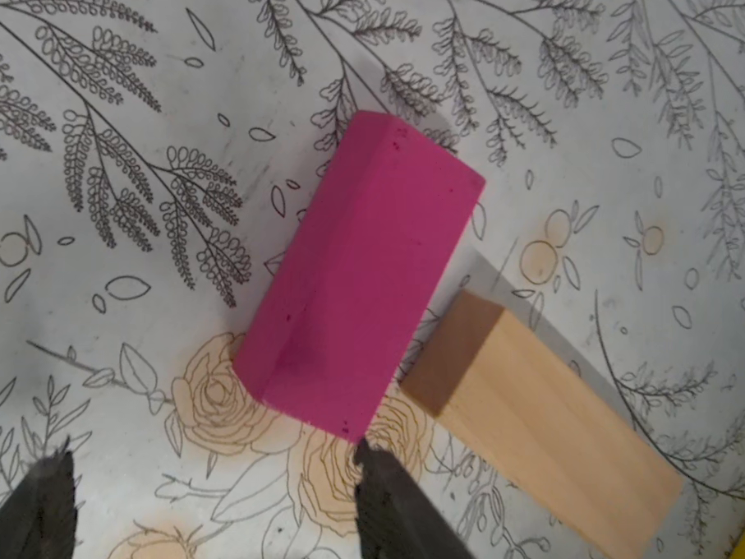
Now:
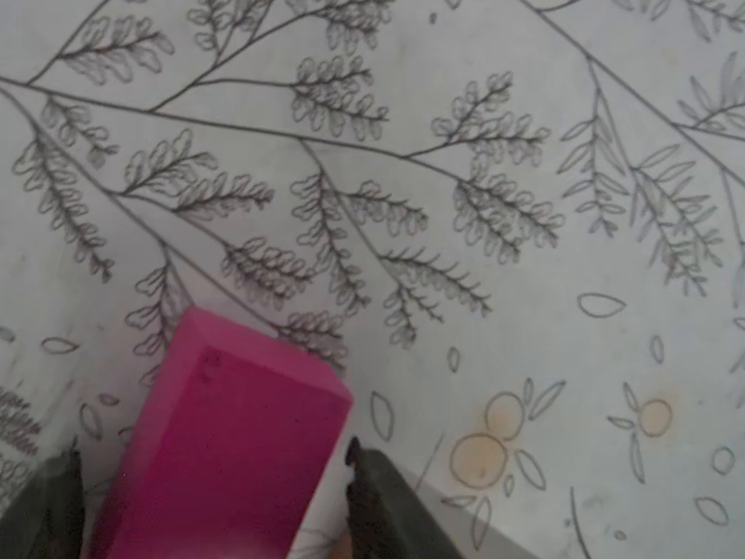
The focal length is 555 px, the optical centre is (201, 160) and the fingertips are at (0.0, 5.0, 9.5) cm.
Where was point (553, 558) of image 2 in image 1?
[580, 344]
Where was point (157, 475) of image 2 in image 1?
[346, 236]
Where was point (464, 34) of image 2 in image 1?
out of view
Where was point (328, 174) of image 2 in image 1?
[459, 19]
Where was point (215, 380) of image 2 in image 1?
[402, 148]
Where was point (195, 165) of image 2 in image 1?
out of view
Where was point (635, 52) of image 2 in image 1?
out of view
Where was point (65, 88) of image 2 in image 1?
out of view
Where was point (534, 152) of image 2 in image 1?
[593, 22]
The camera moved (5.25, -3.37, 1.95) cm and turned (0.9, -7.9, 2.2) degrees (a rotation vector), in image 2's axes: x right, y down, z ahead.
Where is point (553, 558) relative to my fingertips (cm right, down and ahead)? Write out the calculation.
Same point in image 1: (580, 344)
Lens distortion: small
With the camera's turn undone = (580, 344) rotated by (-0.9, 7.9, -2.2) degrees = (716, 358)
Disparity in y = 358 − 558 = -200 px
Pixels from centre = 358 − 160 = 198 px
Depth = (focal length × move down − pixels from centre × move ahead) ÷ disparity = (555 × (-3.37) − 198 × 1.95) ÷ (-200) = (-1870.35 − 386.1) ÷ (-200) = -2256.45 ÷ (-200) = 11.3 cm
Right of the camera ≈ 7.2 cm
Down from the camera ≈ 7.6 cm
From the fingertips = (right, down, depth) − fingertips = (7.2, 7.6, 11.3) − (0.0, 5.0, 9.5) = (7.2, 2.6, 1.8) cm
Between the fingers? no
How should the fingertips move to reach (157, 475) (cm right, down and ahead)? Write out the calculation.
Same point in image 1: (346, 236)
Lens distortion: small
With the camera's turn undone = (346, 236) rotated by (-0.9, 7.9, -2.2) degrees = (435, 241)
Disparity in x = 435 − 157 = 278 px
Pixels from centre = 435 − 201 = 234 px
Depth = (focal length × move right − pixels from centre × move ahead) ÷ disparity = (555 × 5.25 − 234 × 1.95) ÷ 278 = (2913.75 − 456.3) ÷ 278 = 2457.45 ÷ 278 = 8.8 cm
Right of the camera ≈ -0.7 cm
Down from the camera ≈ 4.7 cm
From the fingertips = (right, down, depth) − fingertips = (-0.7, 4.7, 8.8) − (0.0, 5.0, 9.5) = (-0.7, -0.3, -0.7) cm
Between the fingers? yes
